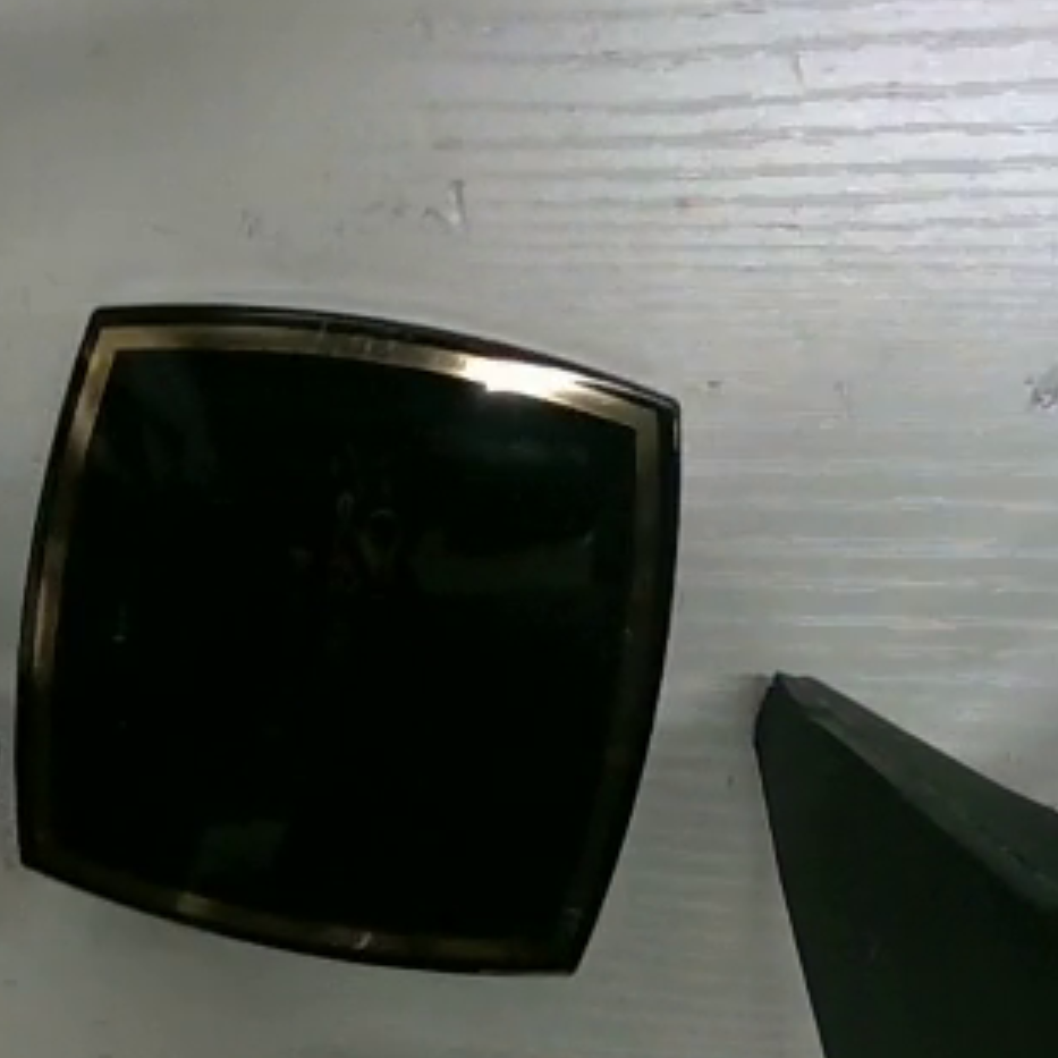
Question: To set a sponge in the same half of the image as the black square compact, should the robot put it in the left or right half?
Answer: left

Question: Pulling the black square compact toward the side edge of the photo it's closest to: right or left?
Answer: left

